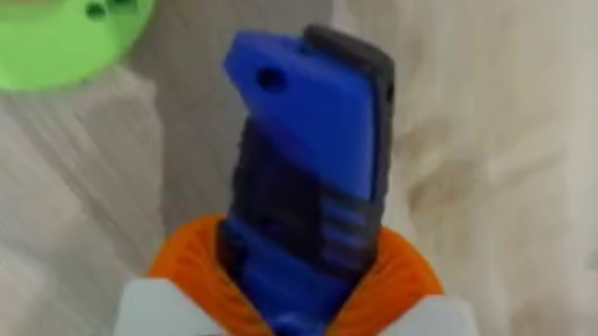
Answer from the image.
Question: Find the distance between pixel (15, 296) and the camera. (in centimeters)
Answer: I'd say 27.0 centimeters.

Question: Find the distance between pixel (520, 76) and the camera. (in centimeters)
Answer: I'd say 28.4 centimeters.

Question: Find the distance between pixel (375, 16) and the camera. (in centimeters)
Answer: I'd say 24.4 centimeters.

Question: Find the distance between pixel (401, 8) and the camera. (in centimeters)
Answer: I'd say 24.5 centimeters.

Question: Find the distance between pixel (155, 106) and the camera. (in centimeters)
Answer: I'd say 23.7 centimeters.

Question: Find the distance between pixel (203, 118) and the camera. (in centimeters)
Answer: I'd say 24.6 centimeters.

